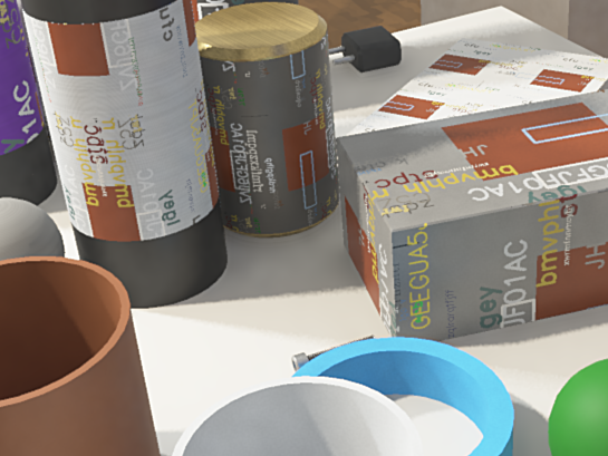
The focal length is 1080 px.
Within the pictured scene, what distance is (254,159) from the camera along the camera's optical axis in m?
0.558

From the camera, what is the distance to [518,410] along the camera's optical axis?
0.453 meters

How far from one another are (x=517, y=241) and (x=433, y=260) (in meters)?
0.039

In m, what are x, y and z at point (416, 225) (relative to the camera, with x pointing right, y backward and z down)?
(0.048, -0.462, -0.001)

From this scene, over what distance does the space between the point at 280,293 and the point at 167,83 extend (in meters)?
0.123

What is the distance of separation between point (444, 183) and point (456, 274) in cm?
4.3

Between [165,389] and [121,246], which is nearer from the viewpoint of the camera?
[165,389]

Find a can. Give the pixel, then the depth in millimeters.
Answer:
[270,117], 545 millimeters

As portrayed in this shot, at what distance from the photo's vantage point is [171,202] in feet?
1.686

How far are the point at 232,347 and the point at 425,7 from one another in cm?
186.4

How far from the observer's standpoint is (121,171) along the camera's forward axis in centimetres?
49.9

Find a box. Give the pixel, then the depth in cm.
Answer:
[514, 211], 46.9 cm

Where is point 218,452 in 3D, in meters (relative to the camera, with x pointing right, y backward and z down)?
(-0.027, -0.341, 0.071)

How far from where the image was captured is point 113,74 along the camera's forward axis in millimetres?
474

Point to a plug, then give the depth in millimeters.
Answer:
(368, 49), 756 millimeters

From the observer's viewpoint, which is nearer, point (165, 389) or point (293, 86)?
point (165, 389)

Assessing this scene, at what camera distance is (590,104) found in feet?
1.798

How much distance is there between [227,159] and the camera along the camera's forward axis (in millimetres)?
564

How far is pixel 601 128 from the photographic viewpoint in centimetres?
52.4
